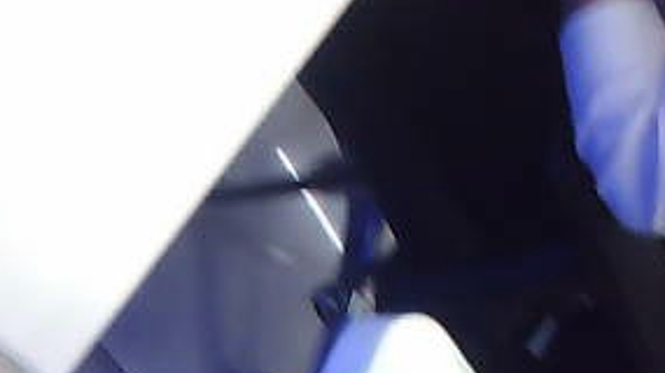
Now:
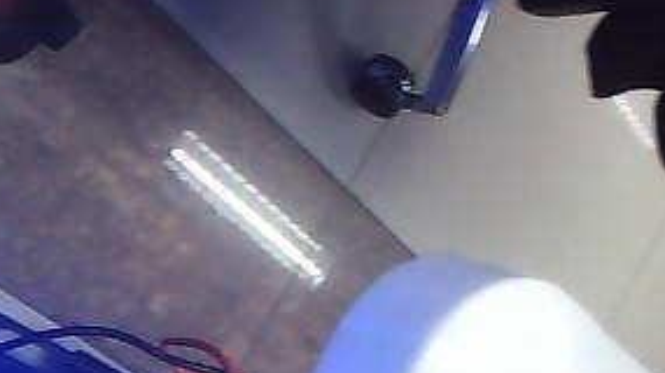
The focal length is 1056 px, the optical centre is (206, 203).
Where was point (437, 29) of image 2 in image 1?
[304, 354]
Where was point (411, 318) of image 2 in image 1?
[375, 328]
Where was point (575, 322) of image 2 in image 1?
[448, 345]
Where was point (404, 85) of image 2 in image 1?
out of view
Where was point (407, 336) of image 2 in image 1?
[374, 334]
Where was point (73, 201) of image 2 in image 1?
out of view
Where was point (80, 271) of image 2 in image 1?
out of view
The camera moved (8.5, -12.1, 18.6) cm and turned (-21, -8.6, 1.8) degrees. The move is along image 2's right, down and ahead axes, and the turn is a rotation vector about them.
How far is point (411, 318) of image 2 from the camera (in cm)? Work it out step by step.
Match in image 1: (375, 328)
Lens distortion: small
With the camera's turn undone = (375, 328) rotated by (21, 8.6, -1.8) degrees = (549, -77)
Disparity in y = -77 − 318 = -395 px
Pixels from centre = -77 − 203 = -280 px
Depth = (focal length × move down − pixels from centre × move ahead) ÷ disparity = (1056 × (-12.1) − (-280) × 18.6) ÷ (-395) = (-12777.6 − (-5208)) ÷ (-395) = -7569.6 ÷ (-395) = 19.2 cm
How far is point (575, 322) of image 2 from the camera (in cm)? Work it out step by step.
Match in image 1: (448, 345)
Lens distortion: small
With the camera's turn undone = (448, 345) rotated by (21, 8.6, -1.8) degrees = (629, -62)
Disparity in y = -62 − 322 = -384 px
Pixels from centre = -62 − 203 = -265 px
Depth = (focal length × move down − pixels from centre × move ahead) ÷ disparity = (1056 × (-12.1) − (-265) × 18.6) ÷ (-384) = (-12777.6 − (-4929)) ÷ (-384) = -7848.6 ÷ (-384) = 20.4 cm
